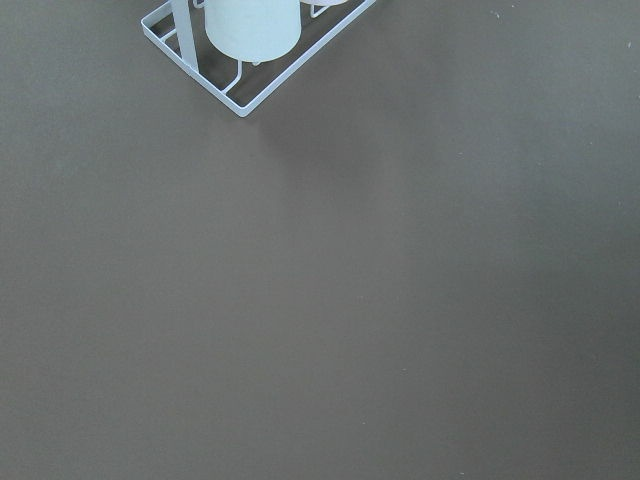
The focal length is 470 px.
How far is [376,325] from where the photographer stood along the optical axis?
1.284 ft

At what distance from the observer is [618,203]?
1.534 feet

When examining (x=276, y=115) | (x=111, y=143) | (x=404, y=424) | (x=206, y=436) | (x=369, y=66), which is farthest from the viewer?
(x=369, y=66)

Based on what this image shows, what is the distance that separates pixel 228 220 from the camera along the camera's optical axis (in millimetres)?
397

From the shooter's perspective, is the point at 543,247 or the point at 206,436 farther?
the point at 543,247

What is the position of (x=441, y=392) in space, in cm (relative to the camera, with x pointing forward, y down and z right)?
(38.4, 12.4, 10.0)

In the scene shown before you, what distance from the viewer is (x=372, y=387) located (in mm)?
376

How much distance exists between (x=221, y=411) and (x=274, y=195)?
18.3 cm

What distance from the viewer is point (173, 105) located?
42.0cm

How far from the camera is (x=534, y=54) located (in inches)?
19.94

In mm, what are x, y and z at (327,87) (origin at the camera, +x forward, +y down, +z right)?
(452, -151, 7)

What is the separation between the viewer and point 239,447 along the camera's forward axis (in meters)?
0.35

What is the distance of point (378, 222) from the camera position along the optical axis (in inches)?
16.49

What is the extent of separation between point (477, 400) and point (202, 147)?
1.050 feet

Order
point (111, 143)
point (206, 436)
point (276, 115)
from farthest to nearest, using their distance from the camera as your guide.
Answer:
point (276, 115)
point (111, 143)
point (206, 436)

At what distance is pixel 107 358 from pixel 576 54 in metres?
0.56

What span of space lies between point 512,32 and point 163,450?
531 mm

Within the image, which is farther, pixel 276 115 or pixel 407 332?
pixel 276 115

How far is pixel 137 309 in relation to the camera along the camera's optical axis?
365 mm

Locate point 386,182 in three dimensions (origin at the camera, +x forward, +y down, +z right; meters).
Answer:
(0.432, -0.056, 0.061)

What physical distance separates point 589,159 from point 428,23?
0.22 m

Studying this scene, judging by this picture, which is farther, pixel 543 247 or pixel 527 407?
pixel 543 247
